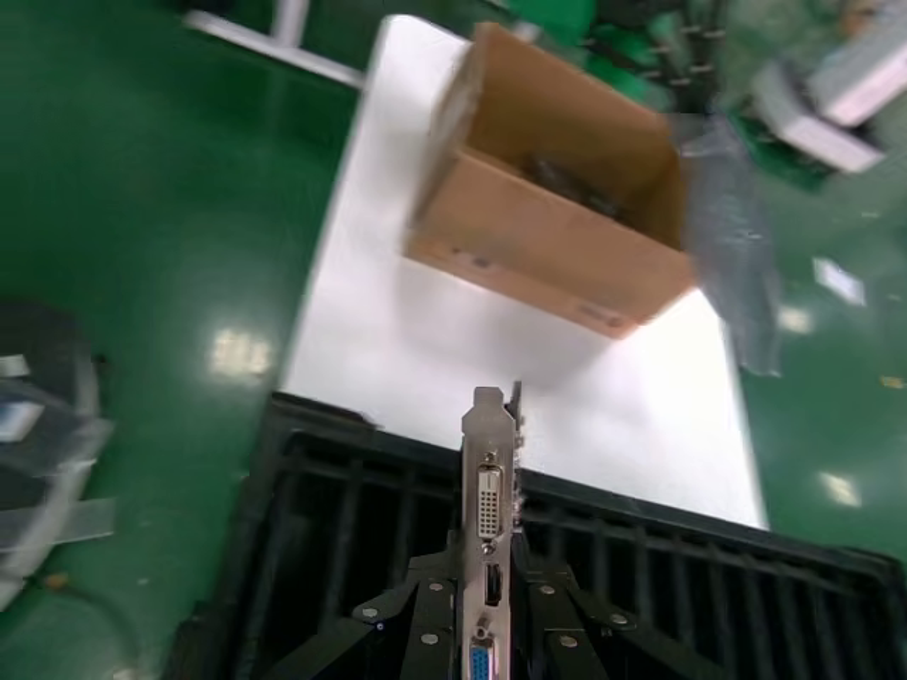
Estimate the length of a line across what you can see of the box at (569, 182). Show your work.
Physical size ≈ 29.1 cm
Edges: (522, 301), (608, 88)
Apparent size = √((608 - 522)² + (301 - 88)²) = 230 px
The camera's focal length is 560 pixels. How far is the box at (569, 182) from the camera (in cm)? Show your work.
Depth = focal length × physical size / apparent size = 560 × 29.1 / 230 = 70.9 cm
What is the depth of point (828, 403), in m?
2.10
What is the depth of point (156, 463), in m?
1.06
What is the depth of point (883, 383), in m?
2.32
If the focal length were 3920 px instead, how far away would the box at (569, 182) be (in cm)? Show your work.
Depth = focal length × physical size / apparent size = 3920 × 29.1 / 230 = 496.0 cm
